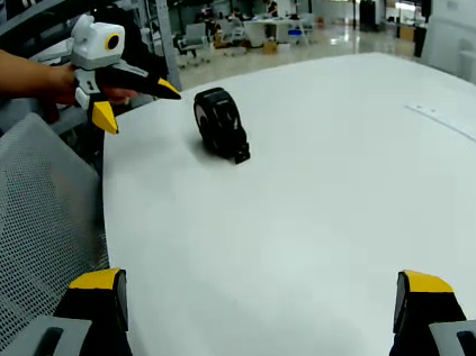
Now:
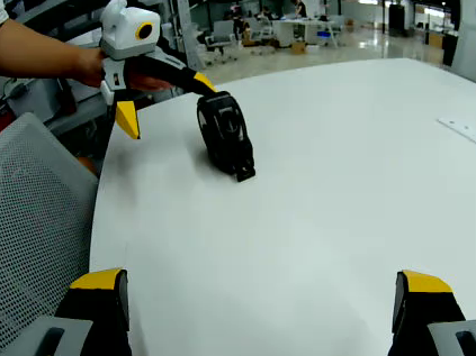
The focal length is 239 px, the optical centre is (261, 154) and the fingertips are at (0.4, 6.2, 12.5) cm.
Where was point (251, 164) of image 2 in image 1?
[246, 148]
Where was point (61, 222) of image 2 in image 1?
[69, 217]
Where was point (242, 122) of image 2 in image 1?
[236, 113]
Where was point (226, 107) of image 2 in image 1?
[223, 100]
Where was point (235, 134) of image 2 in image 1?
[231, 123]
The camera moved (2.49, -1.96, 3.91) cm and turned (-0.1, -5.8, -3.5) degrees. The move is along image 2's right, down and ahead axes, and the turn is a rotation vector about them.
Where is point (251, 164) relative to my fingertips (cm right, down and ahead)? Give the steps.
Same point in image 1: (246, 148)
Lens distortion: small
Without the rotation = (246, 148) rotated by (0.1, 5.8, 3.5) degrees = (271, 147)
Parallax in x = 271 - 251 = 20 px
Pixels from centre = 271 - 261 = 10 px
Depth = (focal length · move right - pixels from centre · move ahead) / parallax = (239 · 2.49 - 10 · 3.91) / 20 = (595.11 - 39.1) / 20 = 556.01 / 20 = 27.8 cm
Right of the camera = (x - centre x) · depth / focal length = (251 - 261) · 27.8 / 239 = -1.2 cm
Down from the camera = (y - centre y) · depth / focal length = (164 - 154) · 27.8 / 239 = 1.2 cm
From the fingertips = (right, down, depth) - fingertips = (-1.2, 1.2, 27.8) - (0.4, 6.2, 12.5) = (-1.6, -5.0, 15.3) cm
Between the fingers? no
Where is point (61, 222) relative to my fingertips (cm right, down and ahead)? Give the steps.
Same point in image 1: (69, 217)
Lens distortion: too large to triangulate
Depth ≈ 20.5 cm
Right of the camera ≈ -24.4 cm
Down from the camera ≈ 8.4 cm
From the fingertips = (right, down, depth) - fingertips = (-24.4, 8.4, 20.5) - (0.4, 6.2, 12.5) = (-24.8, 2.2, 8.0) cm
Between the fingers? no
